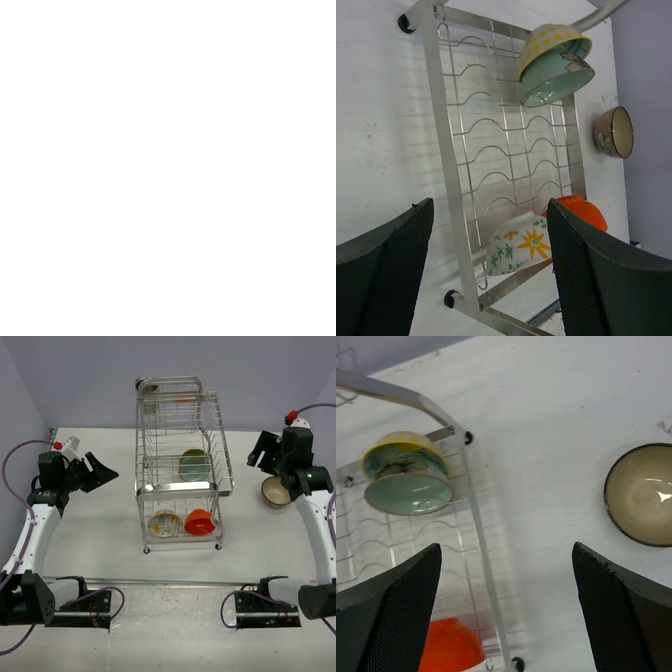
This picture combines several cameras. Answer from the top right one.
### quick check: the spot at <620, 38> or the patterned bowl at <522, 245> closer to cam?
The patterned bowl at <522, 245>

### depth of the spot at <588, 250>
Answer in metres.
0.081 m

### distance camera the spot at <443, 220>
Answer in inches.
15.0 in

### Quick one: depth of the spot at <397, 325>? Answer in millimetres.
96 mm

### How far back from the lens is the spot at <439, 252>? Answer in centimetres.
37.3 cm

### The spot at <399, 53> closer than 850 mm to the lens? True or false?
True

